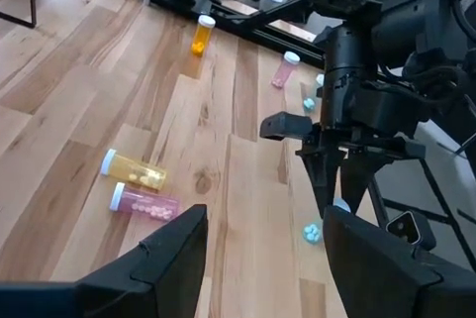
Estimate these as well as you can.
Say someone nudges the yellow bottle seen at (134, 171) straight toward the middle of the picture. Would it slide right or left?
Right.
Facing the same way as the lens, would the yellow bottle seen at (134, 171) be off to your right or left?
Left.
